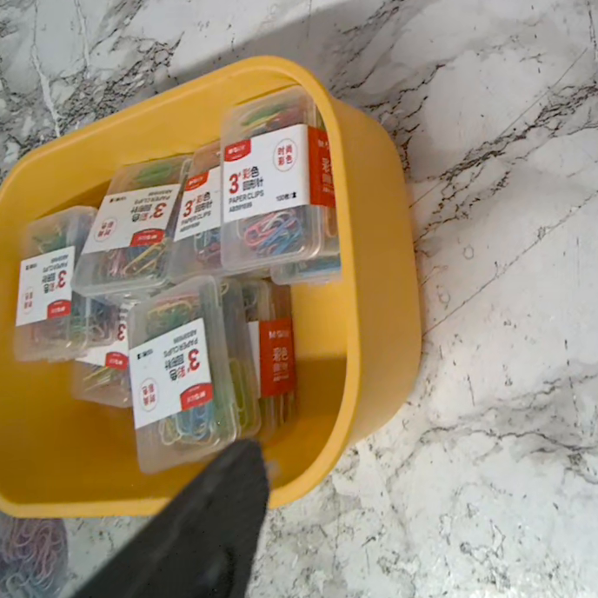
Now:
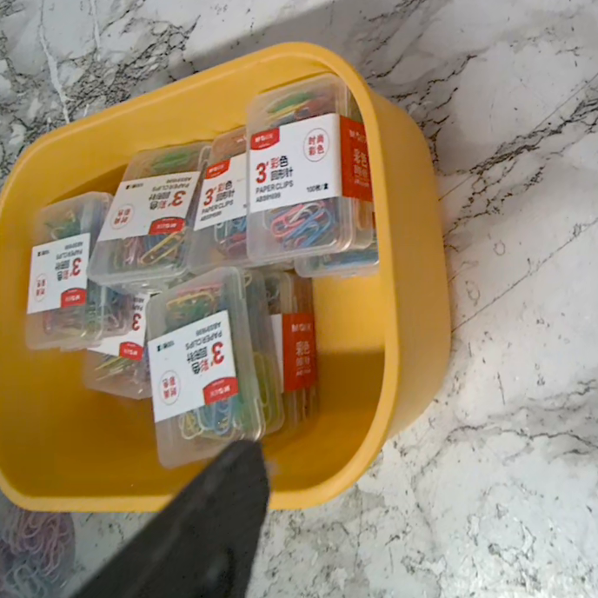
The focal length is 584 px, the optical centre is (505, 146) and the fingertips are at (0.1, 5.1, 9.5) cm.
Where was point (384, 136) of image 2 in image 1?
[347, 145]
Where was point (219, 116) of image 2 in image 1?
[198, 129]
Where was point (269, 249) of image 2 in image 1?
[242, 258]
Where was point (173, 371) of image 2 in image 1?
[152, 379]
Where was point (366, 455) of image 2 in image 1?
[328, 458]
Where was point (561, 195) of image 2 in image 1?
[526, 198]
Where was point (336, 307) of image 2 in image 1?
[313, 313]
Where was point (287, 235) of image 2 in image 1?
[260, 244]
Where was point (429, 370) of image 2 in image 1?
[398, 373]
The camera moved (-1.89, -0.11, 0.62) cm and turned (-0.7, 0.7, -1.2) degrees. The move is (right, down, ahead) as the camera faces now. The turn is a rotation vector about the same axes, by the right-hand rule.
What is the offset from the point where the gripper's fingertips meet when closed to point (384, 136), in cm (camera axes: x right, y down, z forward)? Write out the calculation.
Match in image 1: (347, 145)
Lens distortion: small
With the camera's turn undone = (347, 145) rotated by (0.7, -0.7, 1.2) degrees = (339, 134)
Parallax in x = 339 − 384 = -45 px
Pixels from centre = 339 − 505 = -166 px
Depth = (focal length × move right − pixels from centre × move ahead) ÷ parallax = (584 × (-1.89) − (-166) × 0.62) ÷ (-45) = (-1103.76 − (-102.92)) ÷ (-45) = -1000.84 ÷ (-45) = 22.2 cm
Right of the camera = (x − centre x) × depth ÷ focal length = (384 − 505) × 22.2 ÷ 584 = -4.6 cm
Down from the camera = (y − centre y) × depth ÷ focal length = (136 − 146) × 22.2 ÷ 584 = -0.4 cm
Offset = (right, down, depth) − fingertips = (-4.6, -0.4, 22.2) − (0.1, 5.1, 9.5) = (-4.7, -5.5, 12.7) cm
Between the fingers? no
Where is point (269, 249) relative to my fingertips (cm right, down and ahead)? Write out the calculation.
Match in image 1: (242, 258)
Lens distortion: small
With the camera's turn undone = (242, 258) rotated by (0.7, -0.7, 1.2) degrees = (232, 246)
Parallax in x = 232 − 269 = -37 px
Pixels from centre = 232 − 505 = -273 px
Depth = (focal length × move right − pixels from centre × move ahead) ÷ parallax = (584 × (-1.89) − (-273) × 0.62) ÷ (-37) = (-1103.76 − (-169.26)) ÷ (-37) = -934.5 ÷ (-37) = 25.3 cm
Right of the camera ≈ -10.2 cm
Down from the camera ≈ 4.2 cm
Offset = (right, down, depth) − fingertips = (-10.2, 4.2, 25.3) − (0.1, 5.1, 9.5) = (-10.3, -0.9, 15.8) cm
Between the fingers? no
